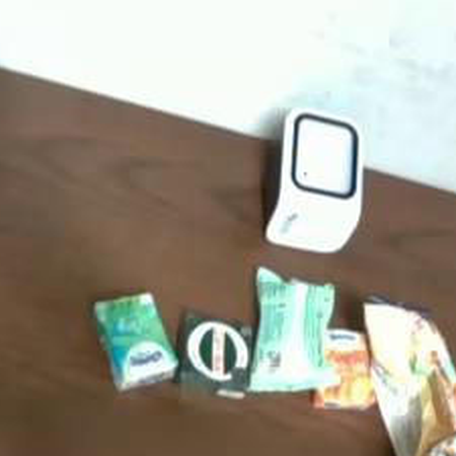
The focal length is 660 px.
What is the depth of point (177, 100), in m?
0.72
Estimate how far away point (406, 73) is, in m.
0.68
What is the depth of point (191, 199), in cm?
68.0
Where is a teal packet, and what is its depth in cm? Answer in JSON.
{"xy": [128, 325], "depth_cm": 55.7}
